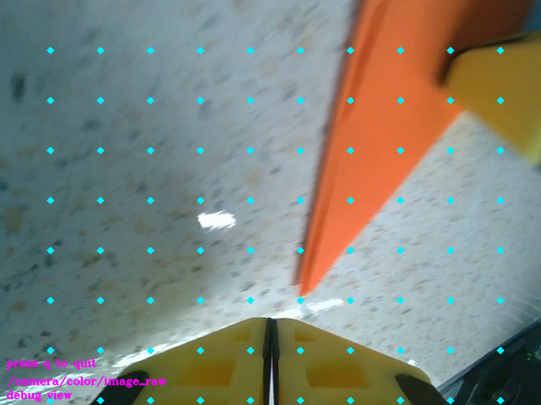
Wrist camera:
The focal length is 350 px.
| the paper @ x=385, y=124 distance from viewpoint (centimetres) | 11.8 |
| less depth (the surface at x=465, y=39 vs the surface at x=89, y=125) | surface at x=89, y=125 |
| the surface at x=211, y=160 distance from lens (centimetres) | 8.6 |
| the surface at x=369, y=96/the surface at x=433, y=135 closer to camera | surface at x=369, y=96 |
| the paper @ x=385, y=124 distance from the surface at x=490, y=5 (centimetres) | 6.1 |
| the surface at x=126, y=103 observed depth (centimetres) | 7.0 |
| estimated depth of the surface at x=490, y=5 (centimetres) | 12.7 |
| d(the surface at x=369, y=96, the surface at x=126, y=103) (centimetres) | 7.2 |
